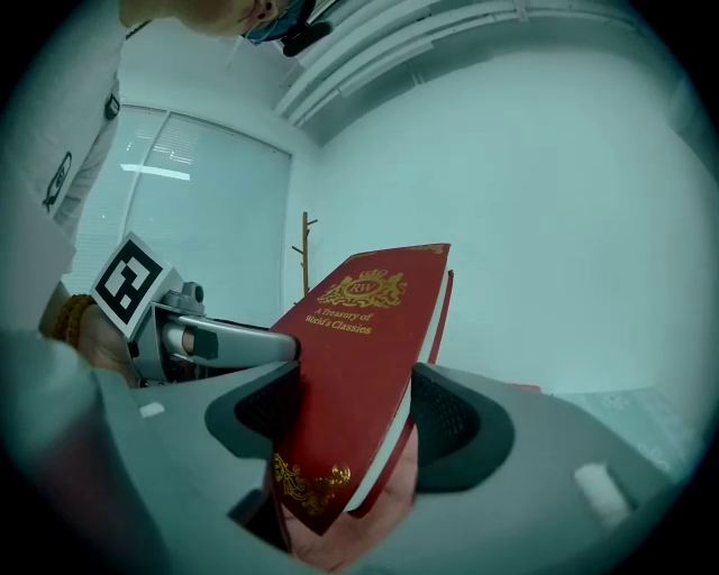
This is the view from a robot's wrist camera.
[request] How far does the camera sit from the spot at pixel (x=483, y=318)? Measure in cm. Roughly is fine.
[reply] 64
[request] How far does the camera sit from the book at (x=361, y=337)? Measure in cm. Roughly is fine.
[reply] 11
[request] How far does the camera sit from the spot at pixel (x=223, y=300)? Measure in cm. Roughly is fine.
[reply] 91
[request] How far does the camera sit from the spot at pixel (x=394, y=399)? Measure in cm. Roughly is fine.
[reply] 7
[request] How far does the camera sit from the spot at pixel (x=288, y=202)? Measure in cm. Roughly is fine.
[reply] 123
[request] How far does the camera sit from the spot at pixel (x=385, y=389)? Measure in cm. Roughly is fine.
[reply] 8
